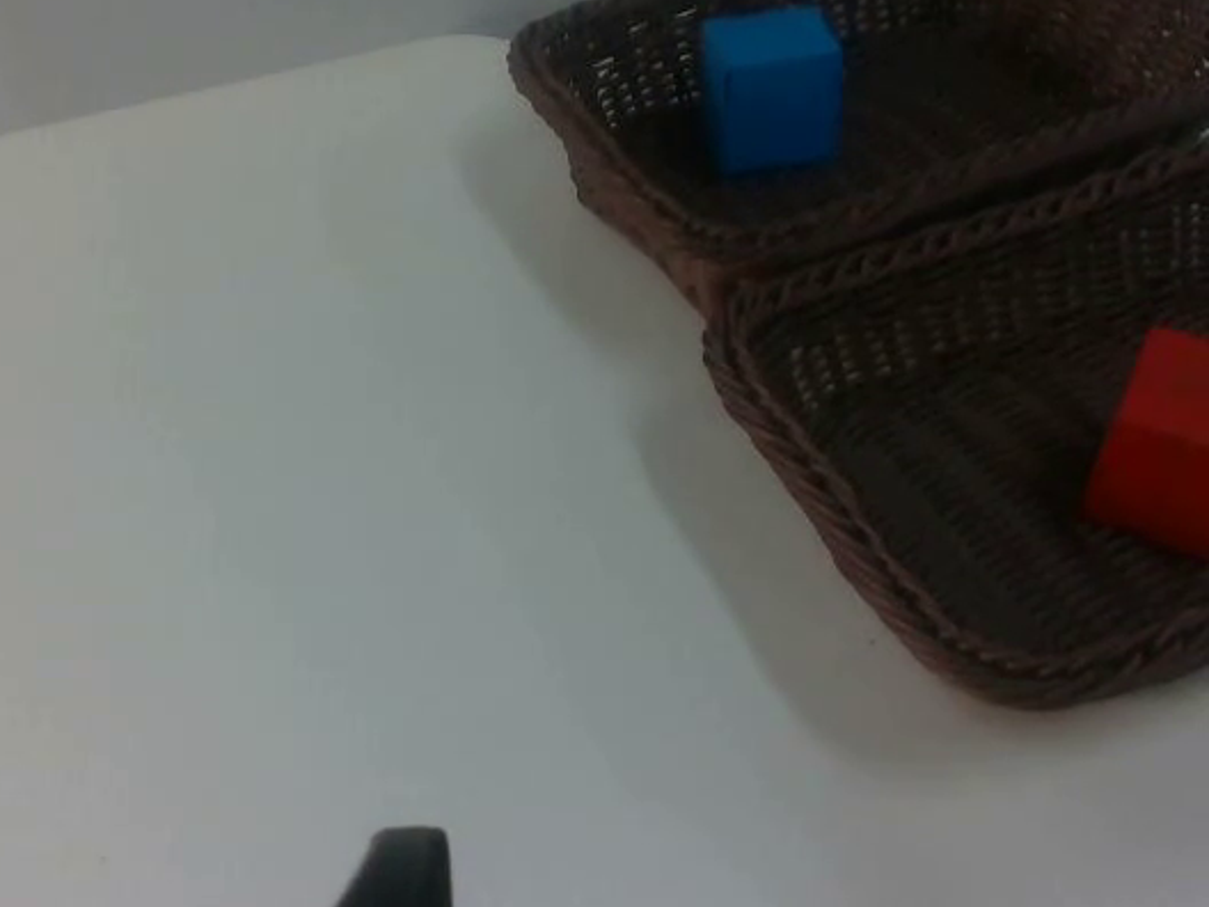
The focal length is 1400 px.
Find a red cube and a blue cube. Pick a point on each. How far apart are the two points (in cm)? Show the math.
Red cube: at (1150, 477), depth ≈ 46.0 cm
Blue cube: at (768, 65), depth ≈ 58.5 cm
Offset across the image ≈ 20.2 cm
Depth offset = 58.5 - 46.0 = 12.5 cm
Straight-line distance = √(offset across the image² + depth offset²) = √(20.2² + 12.5²) = 23.8 cm
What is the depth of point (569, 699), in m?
0.473
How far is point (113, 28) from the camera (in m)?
0.702
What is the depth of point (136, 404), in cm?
58.7
